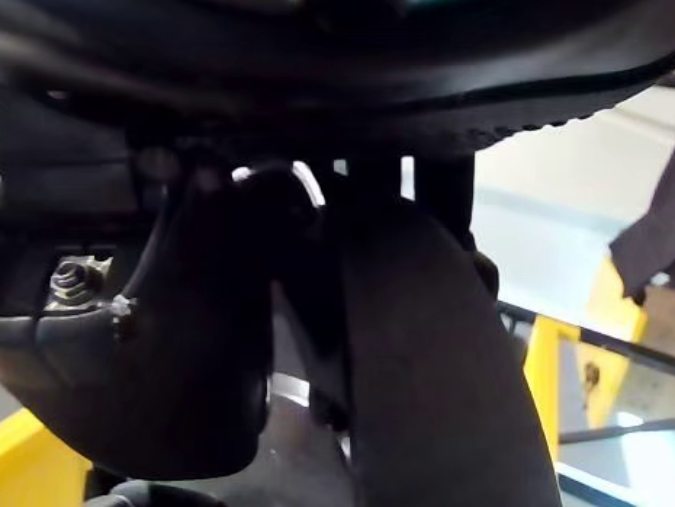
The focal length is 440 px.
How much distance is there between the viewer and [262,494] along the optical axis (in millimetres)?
100

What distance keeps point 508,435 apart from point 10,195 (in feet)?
0.268

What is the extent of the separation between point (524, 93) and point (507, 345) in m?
0.040

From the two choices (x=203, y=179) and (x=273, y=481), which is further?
(x=273, y=481)

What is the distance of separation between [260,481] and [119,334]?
0.055 m

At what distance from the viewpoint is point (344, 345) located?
70 millimetres

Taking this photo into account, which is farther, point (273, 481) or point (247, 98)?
point (273, 481)

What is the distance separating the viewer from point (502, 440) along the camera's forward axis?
0.214ft

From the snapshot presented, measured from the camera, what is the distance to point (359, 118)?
6.1 centimetres

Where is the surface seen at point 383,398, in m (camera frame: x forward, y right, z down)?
(0.062, 0.006, 0.020)

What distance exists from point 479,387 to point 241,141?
0.165ft

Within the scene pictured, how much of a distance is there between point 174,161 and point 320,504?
3.22 inches

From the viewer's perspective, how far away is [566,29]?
0.055 meters

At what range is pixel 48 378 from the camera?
6.3cm

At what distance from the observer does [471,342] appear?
0.072 m

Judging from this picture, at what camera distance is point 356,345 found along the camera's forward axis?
6.5 cm

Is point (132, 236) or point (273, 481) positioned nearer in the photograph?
point (132, 236)

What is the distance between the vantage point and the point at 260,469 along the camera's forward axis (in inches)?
3.69

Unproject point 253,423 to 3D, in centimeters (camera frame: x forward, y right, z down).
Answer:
(7.6, -1.5, 2.9)

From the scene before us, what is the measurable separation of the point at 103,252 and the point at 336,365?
44 millimetres

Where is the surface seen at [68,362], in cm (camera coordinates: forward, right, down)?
(6.1, -3.9, 1.6)
